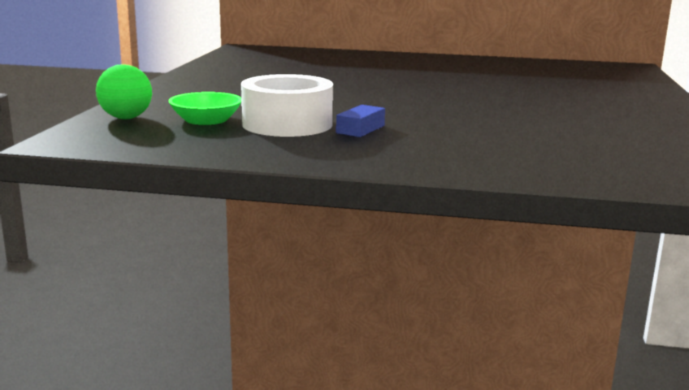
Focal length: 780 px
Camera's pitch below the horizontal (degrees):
20°
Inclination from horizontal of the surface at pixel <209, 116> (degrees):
52°
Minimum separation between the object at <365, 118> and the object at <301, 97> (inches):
0.6 inches
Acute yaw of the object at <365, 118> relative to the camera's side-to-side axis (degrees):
61°
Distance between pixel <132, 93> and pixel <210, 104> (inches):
3.9 inches
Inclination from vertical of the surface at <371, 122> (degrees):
0°
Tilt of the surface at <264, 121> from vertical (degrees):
0°
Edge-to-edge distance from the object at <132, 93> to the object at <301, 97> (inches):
4.2 inches
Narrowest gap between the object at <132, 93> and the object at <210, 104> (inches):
0.8 inches
